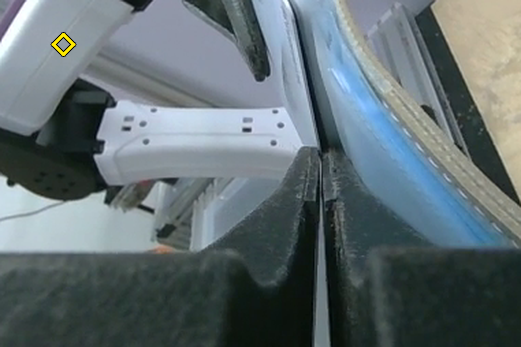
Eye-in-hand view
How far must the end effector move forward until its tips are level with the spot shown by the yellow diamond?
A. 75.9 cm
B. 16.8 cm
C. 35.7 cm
B
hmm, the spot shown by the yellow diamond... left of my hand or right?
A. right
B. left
B
